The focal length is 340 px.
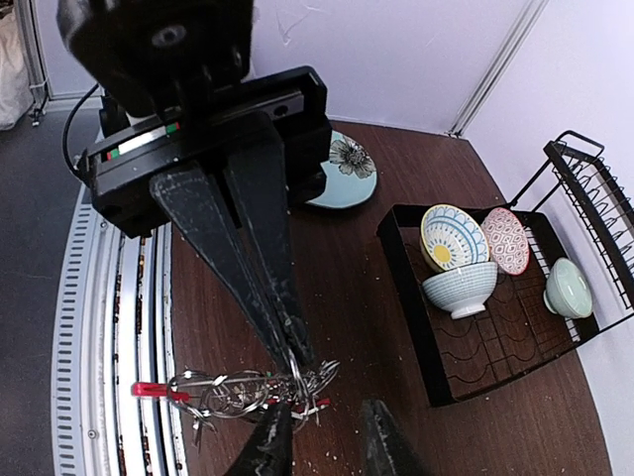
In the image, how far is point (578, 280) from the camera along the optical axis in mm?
497

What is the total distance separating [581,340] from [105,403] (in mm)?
720

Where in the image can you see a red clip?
[149,390]

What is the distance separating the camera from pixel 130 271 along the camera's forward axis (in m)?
0.382

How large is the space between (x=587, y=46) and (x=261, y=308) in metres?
0.777

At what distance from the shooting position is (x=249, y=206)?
10.4 cm

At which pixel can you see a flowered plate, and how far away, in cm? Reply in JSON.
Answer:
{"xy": [344, 169], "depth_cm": 58.7}

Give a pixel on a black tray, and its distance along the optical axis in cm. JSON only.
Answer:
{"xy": [416, 327], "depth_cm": 41.2}

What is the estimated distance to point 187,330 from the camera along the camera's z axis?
0.366 metres

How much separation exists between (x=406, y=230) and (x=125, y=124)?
1.442 ft

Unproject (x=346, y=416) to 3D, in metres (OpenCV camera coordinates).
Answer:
(0.030, 0.216, 0.358)

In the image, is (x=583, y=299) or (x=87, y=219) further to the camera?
(x=583, y=299)

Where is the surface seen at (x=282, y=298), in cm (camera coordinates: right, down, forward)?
(-1.2, 2.0, 10.4)

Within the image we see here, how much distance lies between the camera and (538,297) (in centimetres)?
53.4

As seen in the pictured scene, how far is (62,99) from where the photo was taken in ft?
1.660

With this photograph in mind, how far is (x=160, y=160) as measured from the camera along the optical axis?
3.98 inches

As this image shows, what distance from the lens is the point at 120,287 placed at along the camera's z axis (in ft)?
1.204

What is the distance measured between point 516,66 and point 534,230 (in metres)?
0.393

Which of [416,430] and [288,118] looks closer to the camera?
[288,118]

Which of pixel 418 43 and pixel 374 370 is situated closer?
pixel 374 370
